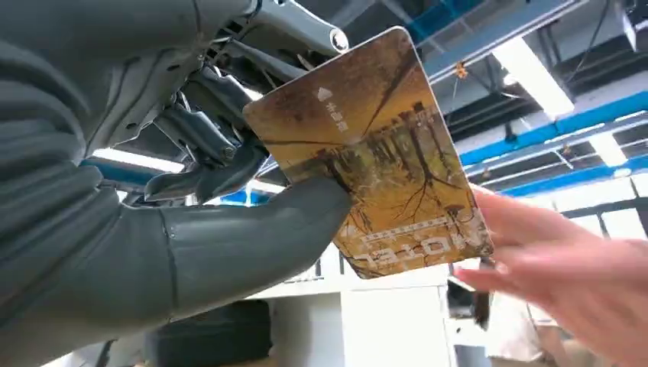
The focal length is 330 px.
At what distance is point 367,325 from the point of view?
0.39m

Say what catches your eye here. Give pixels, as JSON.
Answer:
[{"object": "card", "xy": [370, 156]}]

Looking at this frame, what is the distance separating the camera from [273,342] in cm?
65.7

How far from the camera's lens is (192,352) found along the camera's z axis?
58.1 centimetres

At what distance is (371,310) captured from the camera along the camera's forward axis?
1.284ft
